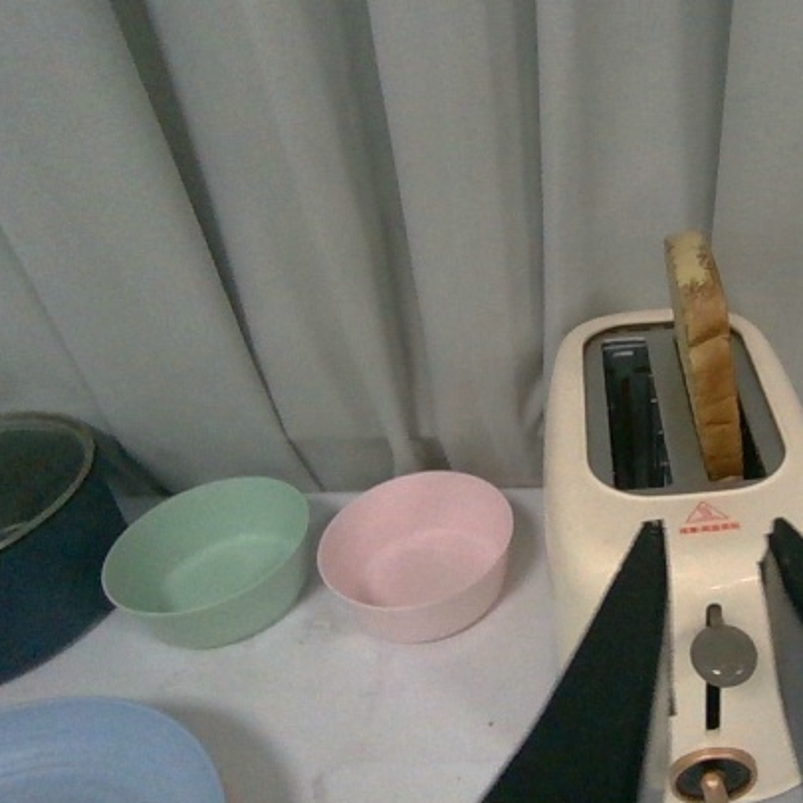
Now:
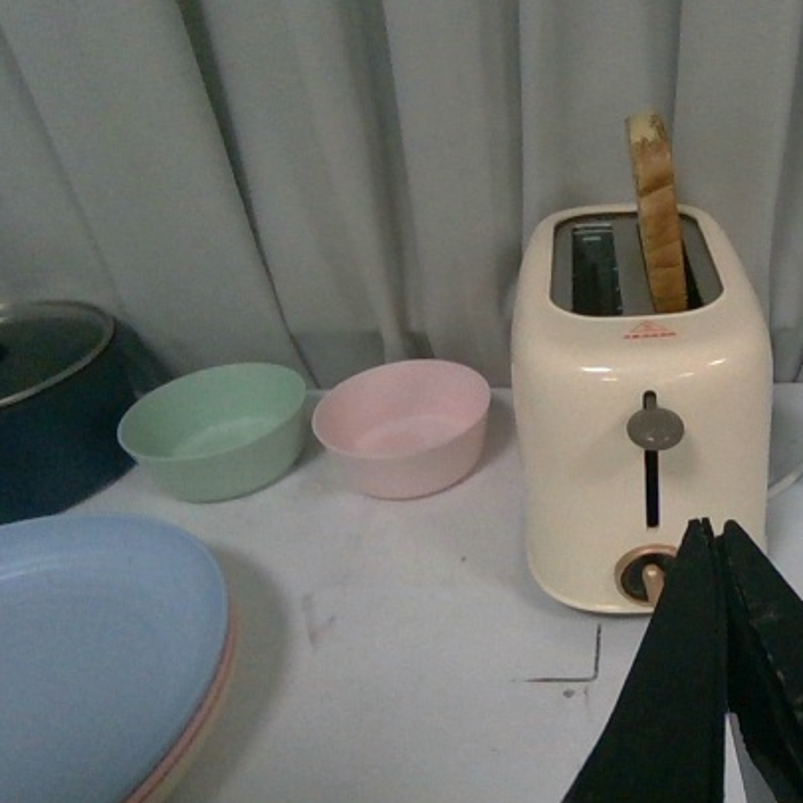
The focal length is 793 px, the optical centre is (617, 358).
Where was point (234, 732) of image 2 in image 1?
out of view
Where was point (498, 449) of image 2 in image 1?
[523, 571]
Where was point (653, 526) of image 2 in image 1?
[713, 728]
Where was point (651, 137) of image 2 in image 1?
[702, 279]
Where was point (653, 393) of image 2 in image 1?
[718, 607]
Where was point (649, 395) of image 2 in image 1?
[713, 609]
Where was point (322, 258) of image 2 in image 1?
[322, 366]
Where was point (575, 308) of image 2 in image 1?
[616, 468]
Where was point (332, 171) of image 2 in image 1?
[331, 283]
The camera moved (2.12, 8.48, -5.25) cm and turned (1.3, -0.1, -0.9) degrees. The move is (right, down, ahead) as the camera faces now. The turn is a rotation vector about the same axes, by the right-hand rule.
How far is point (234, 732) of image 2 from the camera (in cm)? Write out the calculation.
In image 1: out of view, so can't triangulate
Estimated depth ~ 37.0 cm
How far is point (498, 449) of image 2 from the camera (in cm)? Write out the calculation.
In image 1: (523, 571)
Lens distortion: small
Corrected for the turn = (523, 571) rotated by (-1.3, 0.1, 0.9) degrees = (520, 589)
Disparity in y = 589 - 449 = 140 px
Pixels from centre = 589 - 358 = 231 px
Depth = (focal length * move down - pixels from centre * move ahead) / disparity = (793 * 8.48 - 231 * (-5.25)) / 140 = (6724.64 - (-1212.75)) / 140 = 7937.39 / 140 = 56.7 cm
